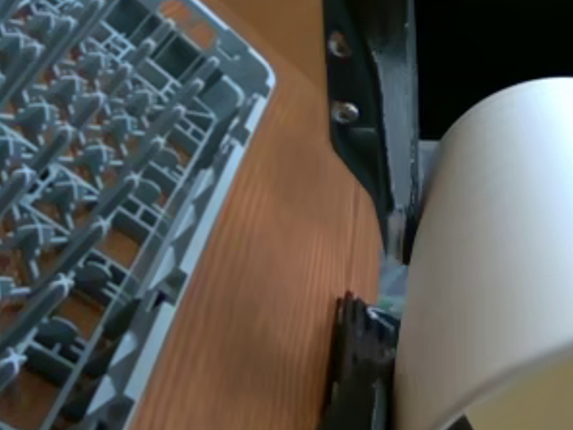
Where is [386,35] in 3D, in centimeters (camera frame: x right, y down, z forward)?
(2.2, -3.9, 13.5)

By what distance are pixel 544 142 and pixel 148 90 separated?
1.828 feet

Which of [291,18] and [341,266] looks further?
[291,18]

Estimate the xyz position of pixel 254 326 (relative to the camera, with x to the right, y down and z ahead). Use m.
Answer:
(-0.025, 0.097, 0.575)

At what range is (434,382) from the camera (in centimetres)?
7.6

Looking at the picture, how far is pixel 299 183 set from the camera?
759 millimetres

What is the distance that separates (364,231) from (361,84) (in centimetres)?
66.2

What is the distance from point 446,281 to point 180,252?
35.9cm

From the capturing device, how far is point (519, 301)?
0.243 ft

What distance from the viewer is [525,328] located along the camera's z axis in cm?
6.9

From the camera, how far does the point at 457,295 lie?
0.284ft

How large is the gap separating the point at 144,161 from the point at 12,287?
0.169 meters

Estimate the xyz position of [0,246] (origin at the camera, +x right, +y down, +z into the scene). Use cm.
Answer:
(-17.9, 1.9, 43.9)

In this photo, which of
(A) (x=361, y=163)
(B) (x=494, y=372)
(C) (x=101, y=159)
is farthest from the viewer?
(C) (x=101, y=159)

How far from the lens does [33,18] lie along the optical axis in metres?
0.579

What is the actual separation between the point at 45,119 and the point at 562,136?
47.5 centimetres

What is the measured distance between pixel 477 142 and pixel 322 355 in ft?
1.678

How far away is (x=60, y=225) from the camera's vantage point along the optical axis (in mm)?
485

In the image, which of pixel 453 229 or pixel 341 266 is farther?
pixel 341 266

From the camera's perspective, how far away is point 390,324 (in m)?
0.663

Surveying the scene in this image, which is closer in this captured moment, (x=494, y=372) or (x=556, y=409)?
(x=494, y=372)

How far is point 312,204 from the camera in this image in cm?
75.3

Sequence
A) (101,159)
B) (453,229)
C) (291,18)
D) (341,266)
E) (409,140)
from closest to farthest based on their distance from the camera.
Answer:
(453,229)
(409,140)
(101,159)
(341,266)
(291,18)
